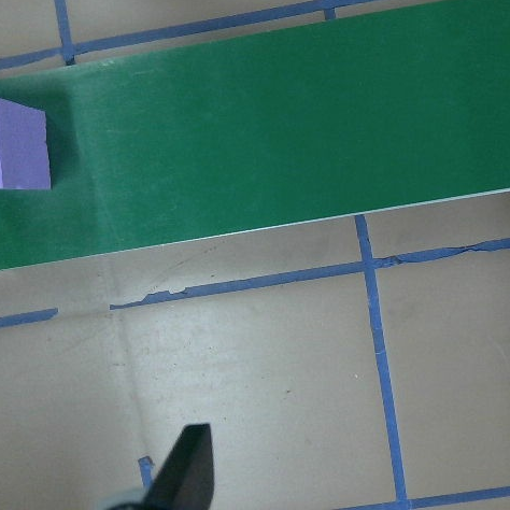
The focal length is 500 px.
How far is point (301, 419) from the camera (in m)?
0.488
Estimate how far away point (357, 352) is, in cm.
48.0
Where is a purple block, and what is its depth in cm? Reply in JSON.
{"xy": [12, 128], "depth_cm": 36.6}
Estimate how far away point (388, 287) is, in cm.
47.2
